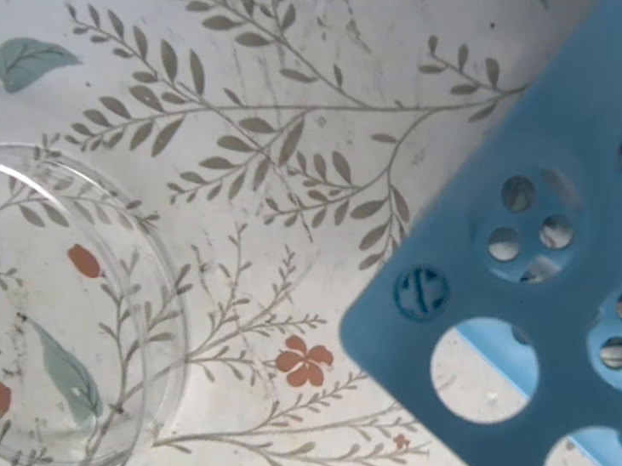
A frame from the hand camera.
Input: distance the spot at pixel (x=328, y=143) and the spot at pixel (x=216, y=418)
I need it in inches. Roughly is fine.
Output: About 3 inches apart.
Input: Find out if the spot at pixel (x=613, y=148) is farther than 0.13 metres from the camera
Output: no
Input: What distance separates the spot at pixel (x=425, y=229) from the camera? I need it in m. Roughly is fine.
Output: 0.08 metres or so.
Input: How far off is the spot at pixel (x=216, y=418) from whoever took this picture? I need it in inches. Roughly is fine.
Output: 7 inches or so.
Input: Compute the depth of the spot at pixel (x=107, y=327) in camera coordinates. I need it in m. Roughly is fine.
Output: Around 0.17 metres.
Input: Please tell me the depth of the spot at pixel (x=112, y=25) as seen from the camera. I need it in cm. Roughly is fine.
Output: Roughly 16 centimetres from the viewpoint.
